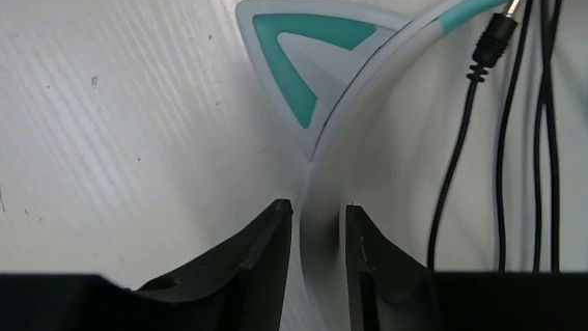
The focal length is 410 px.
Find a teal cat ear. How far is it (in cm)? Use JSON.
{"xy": [296, 54], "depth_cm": 12.1}
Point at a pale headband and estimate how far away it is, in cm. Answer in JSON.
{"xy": [366, 89], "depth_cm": 12.2}
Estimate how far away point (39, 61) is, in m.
0.139
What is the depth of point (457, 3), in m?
0.115
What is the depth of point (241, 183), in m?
0.155
